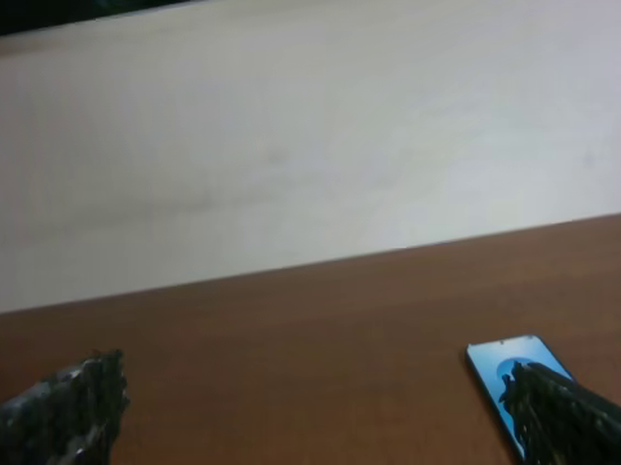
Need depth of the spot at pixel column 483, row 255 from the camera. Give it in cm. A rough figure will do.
It's roughly 59 cm from the lens.
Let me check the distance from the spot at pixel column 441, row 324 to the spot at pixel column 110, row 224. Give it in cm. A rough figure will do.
roughly 49 cm
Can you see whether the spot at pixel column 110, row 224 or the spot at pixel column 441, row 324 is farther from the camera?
That's the spot at pixel column 110, row 224.
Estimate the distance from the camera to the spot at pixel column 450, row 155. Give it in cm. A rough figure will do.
About 60 cm.
